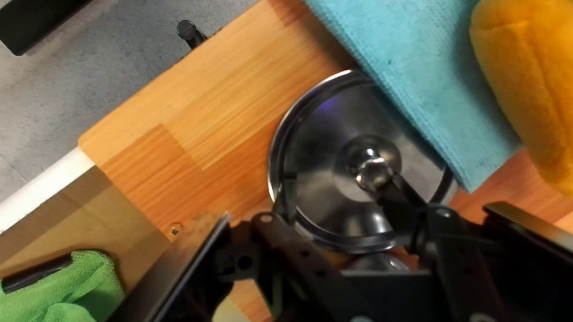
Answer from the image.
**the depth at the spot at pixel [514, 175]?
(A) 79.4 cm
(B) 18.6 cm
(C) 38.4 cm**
B

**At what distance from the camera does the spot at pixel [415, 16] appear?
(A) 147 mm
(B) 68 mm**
A

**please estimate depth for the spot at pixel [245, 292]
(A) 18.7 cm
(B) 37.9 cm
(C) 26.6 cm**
A

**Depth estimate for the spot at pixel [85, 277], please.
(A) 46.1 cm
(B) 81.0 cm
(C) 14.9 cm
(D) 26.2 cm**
D

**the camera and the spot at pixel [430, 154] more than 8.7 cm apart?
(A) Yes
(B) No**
A

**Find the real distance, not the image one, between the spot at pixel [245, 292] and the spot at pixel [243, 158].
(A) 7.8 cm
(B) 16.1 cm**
A

